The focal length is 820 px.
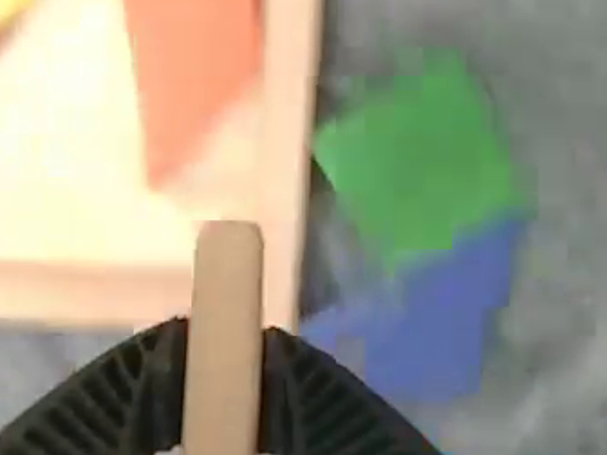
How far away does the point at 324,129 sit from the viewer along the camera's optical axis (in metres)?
0.169

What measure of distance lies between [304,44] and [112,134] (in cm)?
4.5

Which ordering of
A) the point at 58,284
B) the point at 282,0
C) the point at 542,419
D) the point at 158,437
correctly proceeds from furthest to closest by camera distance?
the point at 542,419
the point at 58,284
the point at 282,0
the point at 158,437

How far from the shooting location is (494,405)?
8.01 inches

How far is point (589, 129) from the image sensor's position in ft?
0.592

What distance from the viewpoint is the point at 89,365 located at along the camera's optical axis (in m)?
0.111

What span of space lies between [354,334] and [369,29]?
0.225 ft

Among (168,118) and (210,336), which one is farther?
(168,118)

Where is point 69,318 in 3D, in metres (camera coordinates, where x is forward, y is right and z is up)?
(0.183, -0.053, -0.021)

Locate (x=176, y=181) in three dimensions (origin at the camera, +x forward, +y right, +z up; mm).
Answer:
(176, -28, 10)

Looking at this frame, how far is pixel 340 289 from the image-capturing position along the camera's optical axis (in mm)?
191

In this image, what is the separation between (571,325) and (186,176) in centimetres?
9.6

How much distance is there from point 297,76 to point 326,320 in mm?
59

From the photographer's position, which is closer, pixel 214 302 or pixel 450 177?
pixel 214 302

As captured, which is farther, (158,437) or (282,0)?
(282,0)

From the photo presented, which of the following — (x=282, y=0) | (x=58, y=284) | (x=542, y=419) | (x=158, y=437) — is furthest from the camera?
(x=542, y=419)

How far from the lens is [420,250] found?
182 millimetres

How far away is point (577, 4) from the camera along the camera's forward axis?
17.1cm

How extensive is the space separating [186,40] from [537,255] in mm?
92

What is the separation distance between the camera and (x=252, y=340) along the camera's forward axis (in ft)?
0.378

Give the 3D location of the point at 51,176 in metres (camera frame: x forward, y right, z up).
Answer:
(0.175, -0.055, 0.011)

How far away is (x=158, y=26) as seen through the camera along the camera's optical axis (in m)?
0.161

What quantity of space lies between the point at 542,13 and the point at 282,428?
105mm
